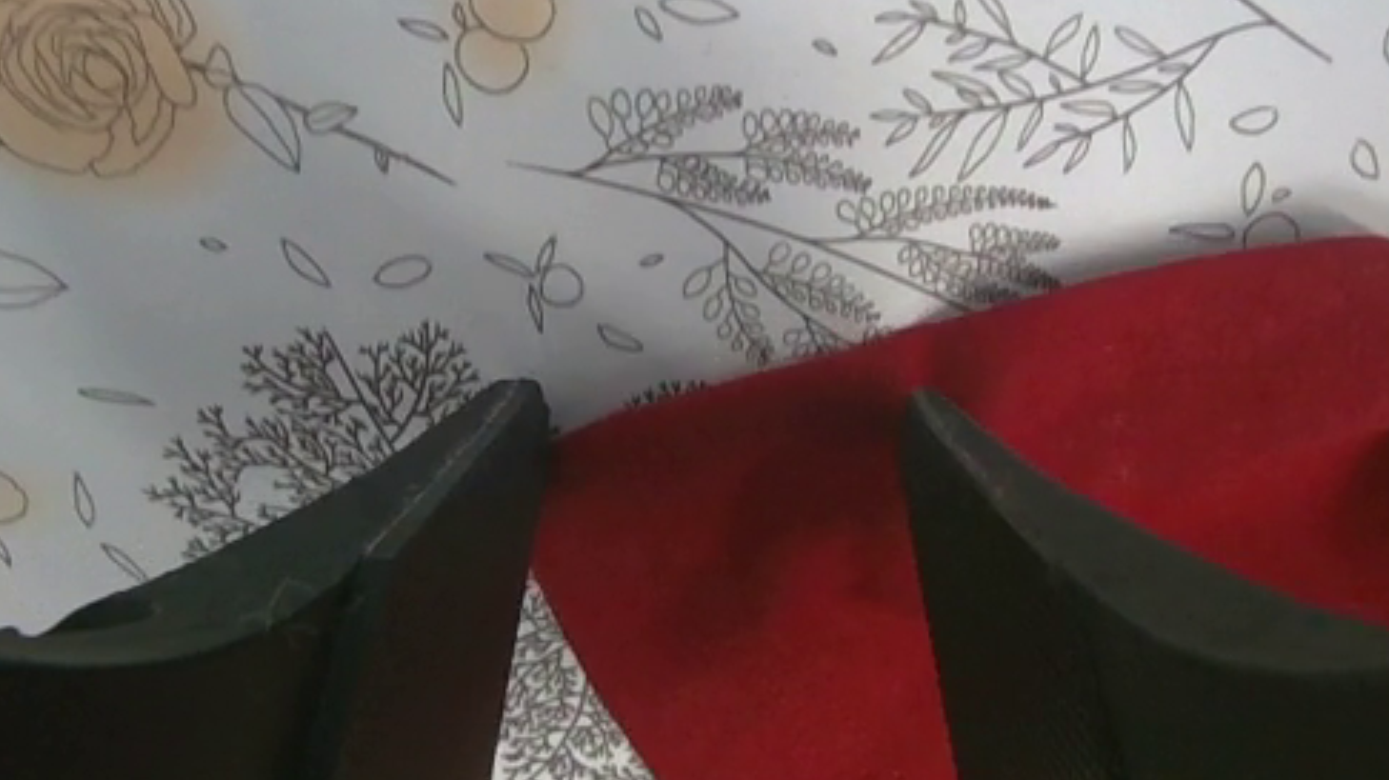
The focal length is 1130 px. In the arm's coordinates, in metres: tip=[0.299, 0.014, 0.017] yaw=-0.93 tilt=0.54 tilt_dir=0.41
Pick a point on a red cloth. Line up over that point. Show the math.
Red cloth: pixel (1353, 424)
Where the gripper would land: (711, 407)
Offset right in the picture ≈ 0.086 m
Offset up in the picture ≈ -0.002 m
Picture right, in the arm's axes = (cos(yaw), sin(yaw)) = (cos(-0.93), sin(-0.93)) = (0.598, -0.802)
Picture up, in the arm's axes = (-sin(yaw), cos(yaw)) = (0.802, 0.598)
Move = offset right × picture right + offset up × picture up = 0.086 × (0.598, -0.802) + (-0.002) × (0.802, 0.598) = (0.050, -0.070) m
New position = tip + move = (0.299, 0.014) + (0.050, -0.070) = (0.349, -0.056) m
Distance to move = √(0.050² + (-0.070)²) = 0.086 m
Lined up to begin with (within 0.02 m)? 0.086 ≥ 0.02, so no
